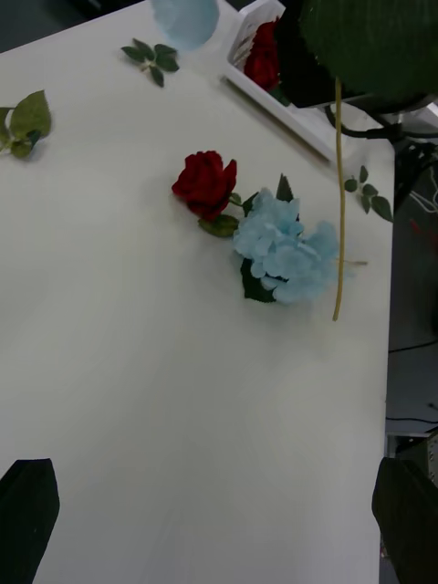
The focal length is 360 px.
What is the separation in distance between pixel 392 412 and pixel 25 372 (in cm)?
174.5

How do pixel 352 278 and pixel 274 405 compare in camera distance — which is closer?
pixel 274 405

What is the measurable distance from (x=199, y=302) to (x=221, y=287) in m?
0.044

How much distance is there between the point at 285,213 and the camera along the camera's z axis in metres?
0.472

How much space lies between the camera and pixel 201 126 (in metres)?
0.634

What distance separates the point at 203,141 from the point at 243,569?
59.4 centimetres

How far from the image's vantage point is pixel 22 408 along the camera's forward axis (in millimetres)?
304

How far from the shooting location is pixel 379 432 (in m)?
0.492

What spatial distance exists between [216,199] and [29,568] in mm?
448

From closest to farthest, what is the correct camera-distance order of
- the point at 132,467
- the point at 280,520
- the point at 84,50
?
1. the point at 132,467
2. the point at 280,520
3. the point at 84,50

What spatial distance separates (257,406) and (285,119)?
61.0cm

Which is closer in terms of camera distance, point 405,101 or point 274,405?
point 405,101

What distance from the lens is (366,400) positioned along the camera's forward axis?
510 millimetres

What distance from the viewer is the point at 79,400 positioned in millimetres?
329

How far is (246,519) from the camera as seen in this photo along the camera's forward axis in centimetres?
35.0

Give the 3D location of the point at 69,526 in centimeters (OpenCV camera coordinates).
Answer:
(-11.7, 18.6, 28.2)

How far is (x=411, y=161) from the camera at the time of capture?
102.5cm

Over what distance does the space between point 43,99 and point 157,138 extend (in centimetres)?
16.8

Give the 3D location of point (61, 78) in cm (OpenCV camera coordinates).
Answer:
(-22.8, -31.5, 52.0)

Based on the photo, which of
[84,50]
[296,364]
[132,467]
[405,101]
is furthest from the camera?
[84,50]

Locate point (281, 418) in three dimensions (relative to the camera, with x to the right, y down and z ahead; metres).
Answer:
(0.077, 0.151, 0.426)

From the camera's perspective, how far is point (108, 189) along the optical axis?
463mm

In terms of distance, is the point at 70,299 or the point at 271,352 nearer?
the point at 70,299
